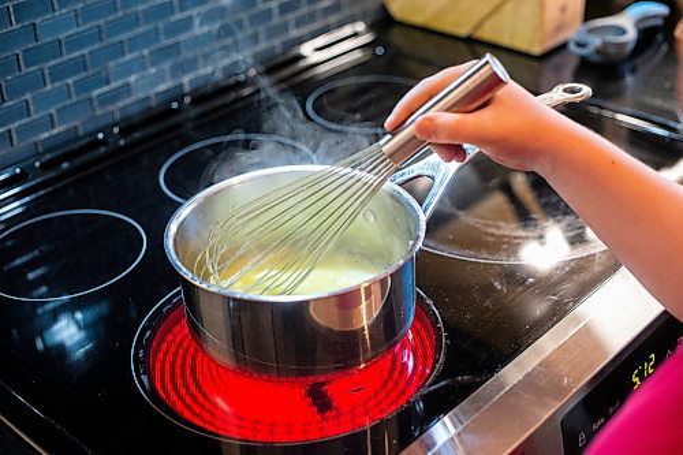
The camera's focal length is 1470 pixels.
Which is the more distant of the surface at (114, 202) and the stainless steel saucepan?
It's the surface at (114, 202).
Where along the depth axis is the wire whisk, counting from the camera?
Estimated at 104.9cm.
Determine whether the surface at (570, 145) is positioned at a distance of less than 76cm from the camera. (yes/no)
No.
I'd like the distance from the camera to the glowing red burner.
I'd say 99.7cm.
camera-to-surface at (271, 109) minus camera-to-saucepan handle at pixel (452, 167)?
Depth difference is 34.8cm.
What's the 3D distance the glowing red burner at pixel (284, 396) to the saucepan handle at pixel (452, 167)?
Straight line: 20.2cm.
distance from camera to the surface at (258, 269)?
Its depth is about 104.3cm.
